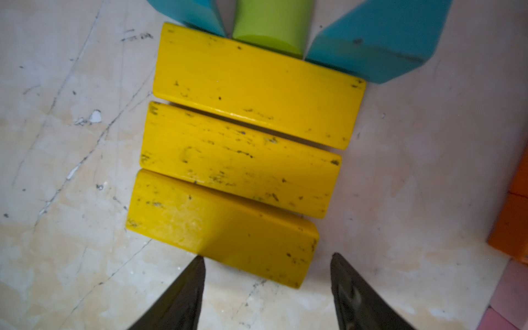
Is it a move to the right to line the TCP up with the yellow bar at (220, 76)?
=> No
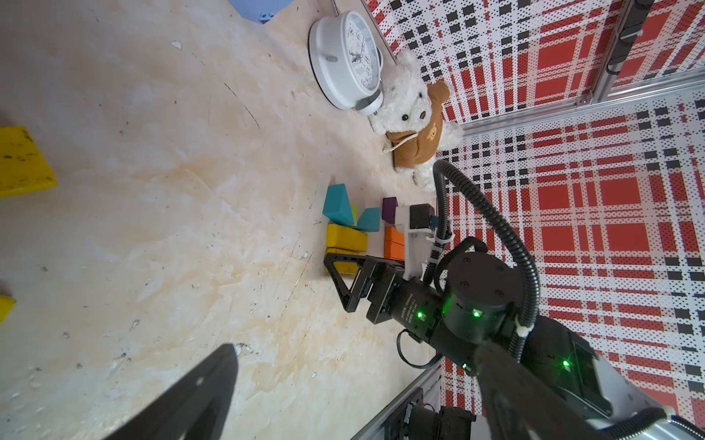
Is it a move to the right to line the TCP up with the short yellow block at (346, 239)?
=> No
